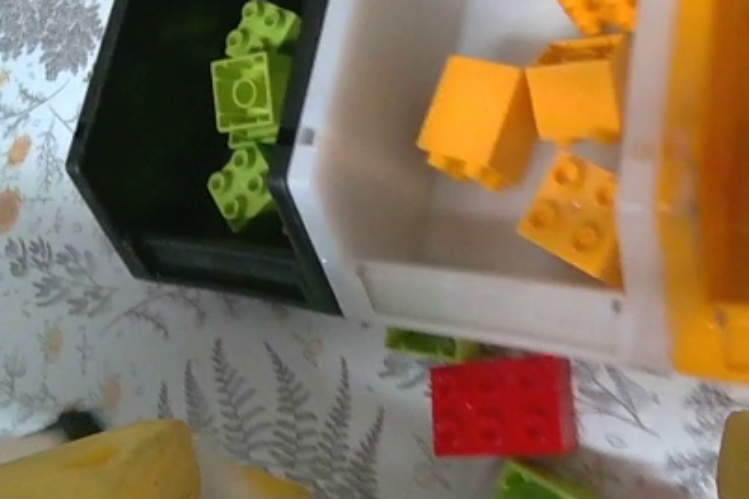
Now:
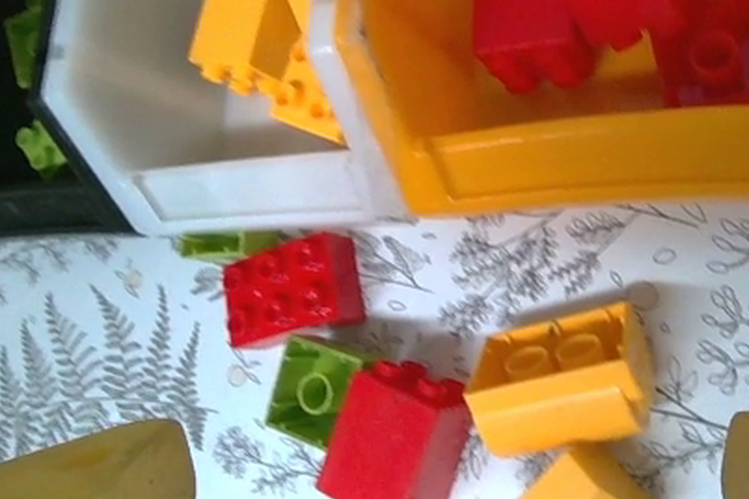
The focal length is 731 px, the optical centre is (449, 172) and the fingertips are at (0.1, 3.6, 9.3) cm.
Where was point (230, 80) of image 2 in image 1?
[454, 172]
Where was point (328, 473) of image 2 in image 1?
out of view
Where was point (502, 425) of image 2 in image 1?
out of view
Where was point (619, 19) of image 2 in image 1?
out of view
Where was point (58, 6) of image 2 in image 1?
[310, 86]
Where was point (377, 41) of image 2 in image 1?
[703, 215]
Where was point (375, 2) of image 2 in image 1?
[706, 173]
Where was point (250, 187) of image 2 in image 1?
[487, 303]
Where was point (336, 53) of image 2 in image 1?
[650, 214]
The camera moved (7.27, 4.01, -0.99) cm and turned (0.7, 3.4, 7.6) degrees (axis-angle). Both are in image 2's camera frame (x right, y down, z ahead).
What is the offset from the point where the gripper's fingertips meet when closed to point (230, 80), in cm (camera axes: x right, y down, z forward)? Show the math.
In image 1: (454, 172)
Lens distortion: small
Corrected for the turn = (454, 172) rotated by (-0.7, -3.4, -7.6) degrees = (411, 183)
Shift in x = 411 - 230 = 181 px
Pixels from centre = 411 - 449 = -38 px
Depth = (focal length * move right - pixels from centre * move ahead) / shift = (731 * 7.27 - (-38) * (-0.99)) / 181 = (5314.37 - 37.62) / 181 = 5276.75 / 181 = 29.2 cm
Right of the camera = (x - centre x) * depth / focal length = (230 - 449) * 29.2 / 731 = -8.7 cm
Down from the camera = (y - centre y) * depth / focal length = (80 - 172) * 29.2 / 731 = -3.7 cm
From the fingertips = (right, down, depth) - fingertips = (-8.7, -3.7, 29.2) - (0.1, 3.6, 9.3) = (-8.8, -7.3, 19.9) cm
Would closing now pinch that exact spot? no
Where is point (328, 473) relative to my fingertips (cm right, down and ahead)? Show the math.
In image 1: out of view, so can't triangulate
Depth by eye ~ 22.2 cm
Right of the camera = (x - centre x) * depth / focal length = (328 - 449) * 22.2 / 731 = -3.7 cm
Down from the camera = (y - centre y) * depth / focal length = (473 - 172) * 22.2 / 731 = 9.1 cm
From the fingertips = (right, down, depth) - fingertips = (-3.7, 9.1, 22.2) - (0.1, 3.6, 9.3) = (-3.8, 5.5, 12.9) cm
Would closing now pinch that exact spot? no
